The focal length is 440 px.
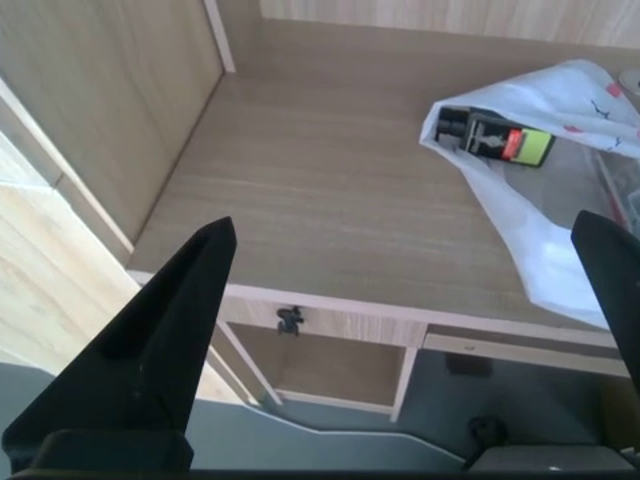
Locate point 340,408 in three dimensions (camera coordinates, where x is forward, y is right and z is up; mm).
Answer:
(1016, 51, -395)

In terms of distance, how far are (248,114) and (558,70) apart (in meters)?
0.360

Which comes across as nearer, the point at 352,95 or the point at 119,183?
the point at 119,183

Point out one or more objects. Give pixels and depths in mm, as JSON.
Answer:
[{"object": "bag", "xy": [575, 174], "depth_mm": 462}]

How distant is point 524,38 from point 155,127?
0.524m

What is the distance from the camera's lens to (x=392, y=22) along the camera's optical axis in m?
0.642

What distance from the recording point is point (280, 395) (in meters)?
0.986

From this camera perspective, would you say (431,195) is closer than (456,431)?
Yes

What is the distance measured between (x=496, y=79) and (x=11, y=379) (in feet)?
4.165

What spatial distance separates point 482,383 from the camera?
1009 mm

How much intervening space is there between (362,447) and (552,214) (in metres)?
0.738

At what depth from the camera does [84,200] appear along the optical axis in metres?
0.396

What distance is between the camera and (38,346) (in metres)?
0.828

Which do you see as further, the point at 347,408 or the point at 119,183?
the point at 347,408

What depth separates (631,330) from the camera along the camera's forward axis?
0.313ft

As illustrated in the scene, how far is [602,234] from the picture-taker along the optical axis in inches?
4.30

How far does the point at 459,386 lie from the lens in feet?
3.316

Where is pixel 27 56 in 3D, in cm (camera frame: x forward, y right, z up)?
(32.0, -19.9, 12.5)
